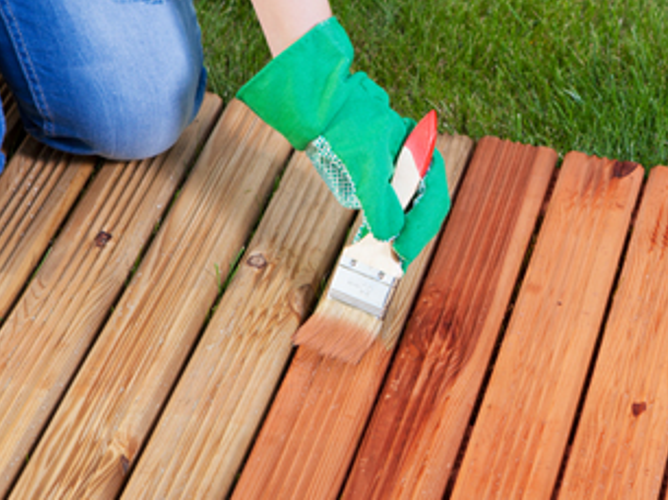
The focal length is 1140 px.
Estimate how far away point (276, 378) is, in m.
0.947
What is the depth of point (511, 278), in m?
0.995
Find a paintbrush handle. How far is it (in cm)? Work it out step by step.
Position in the image: (415, 160)
Opposite edges: (400, 206), (433, 112)
Size in the image = sqrt((433 - 400)^2 + (206 - 112)^2) = 100 px
Actual size: about 8.1 cm
Depth = focal length * actual size / size in the image = 1140 * 8.1 / 100 = 92.3 cm
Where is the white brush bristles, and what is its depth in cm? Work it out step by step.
Position in the image: (339, 330)
Opposite edges: (297, 330), (378, 332)
Size in the image = sqrt((378 - 297)^2 + (332 - 330)^2) = 81 px
Actual size: about 6.8 cm
Depth = focal length * actual size / size in the image = 1140 * 6.8 / 81 = 95.7 cm
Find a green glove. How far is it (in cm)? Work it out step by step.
Position in the image: (348, 136)
Opposite edges: (284, 51), (428, 241)
Size in the image = sqrt((428 - 284)^2 + (241 - 51)^2) = 238 px
Actual size: about 19.0 cm
Depth = focal length * actual size / size in the image = 1140 * 19.0 / 238 = 91.0 cm
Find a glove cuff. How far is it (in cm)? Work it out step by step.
Position in the image: (304, 84)
Opposite edges: (273, 127), (343, 29)
Size in the image = sqrt((343 - 273)^2 + (127 - 29)^2) = 120 px
Actual size: about 9.5 cm
Depth = focal length * actual size / size in the image = 1140 * 9.5 / 120 = 90.2 cm
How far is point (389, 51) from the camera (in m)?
1.285
